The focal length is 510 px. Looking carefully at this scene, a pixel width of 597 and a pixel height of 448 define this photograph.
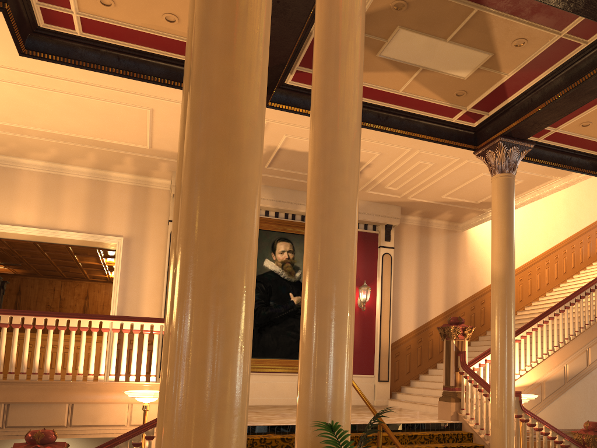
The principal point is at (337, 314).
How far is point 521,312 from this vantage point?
13.9 metres

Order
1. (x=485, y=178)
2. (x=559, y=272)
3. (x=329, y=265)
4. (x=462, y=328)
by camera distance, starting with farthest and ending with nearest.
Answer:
1. (x=559, y=272)
2. (x=485, y=178)
3. (x=462, y=328)
4. (x=329, y=265)

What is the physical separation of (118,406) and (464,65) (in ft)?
20.6

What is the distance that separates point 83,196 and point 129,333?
2966mm

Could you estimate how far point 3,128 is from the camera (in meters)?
8.73

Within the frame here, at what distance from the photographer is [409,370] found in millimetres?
12671

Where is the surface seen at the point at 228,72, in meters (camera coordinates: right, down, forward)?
(-0.49, -1.04, 2.18)

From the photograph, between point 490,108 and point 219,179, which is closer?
point 219,179

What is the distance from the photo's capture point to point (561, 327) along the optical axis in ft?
31.6

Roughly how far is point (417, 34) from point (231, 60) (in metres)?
4.44

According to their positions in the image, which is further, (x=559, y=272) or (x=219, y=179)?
(x=559, y=272)

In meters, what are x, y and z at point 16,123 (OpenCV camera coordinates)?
(-5.48, -3.21, 8.55)

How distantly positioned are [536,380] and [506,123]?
456cm

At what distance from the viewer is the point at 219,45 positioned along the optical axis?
2191mm

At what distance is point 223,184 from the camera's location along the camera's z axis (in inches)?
83.8

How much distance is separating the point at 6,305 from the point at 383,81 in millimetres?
12783

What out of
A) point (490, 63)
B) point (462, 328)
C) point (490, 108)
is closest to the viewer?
point (490, 63)

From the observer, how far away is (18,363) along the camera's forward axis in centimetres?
1428

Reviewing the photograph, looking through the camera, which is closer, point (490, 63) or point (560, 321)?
point (490, 63)

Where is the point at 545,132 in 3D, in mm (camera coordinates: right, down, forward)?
(3280, -2922, 8131)

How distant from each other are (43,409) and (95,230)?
5042mm

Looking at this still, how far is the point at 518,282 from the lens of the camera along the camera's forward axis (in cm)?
1413

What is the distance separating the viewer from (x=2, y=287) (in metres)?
12.3
